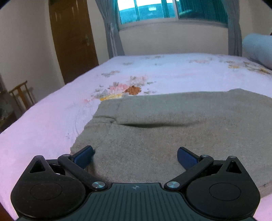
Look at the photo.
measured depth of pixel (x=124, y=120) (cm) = 18.2
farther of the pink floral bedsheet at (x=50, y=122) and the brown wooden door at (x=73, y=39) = brown wooden door
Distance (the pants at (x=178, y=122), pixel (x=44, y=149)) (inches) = 9.2
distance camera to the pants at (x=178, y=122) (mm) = 172
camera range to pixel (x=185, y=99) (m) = 0.217
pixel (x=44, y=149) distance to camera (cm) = 18.4
